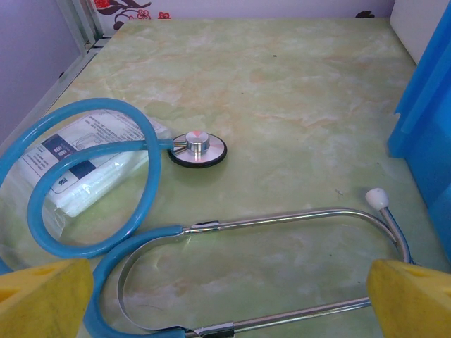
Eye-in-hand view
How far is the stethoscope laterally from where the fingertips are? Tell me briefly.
Approximately 0.025 metres left.
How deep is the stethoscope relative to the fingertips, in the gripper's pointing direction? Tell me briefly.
Approx. 0.119 metres.
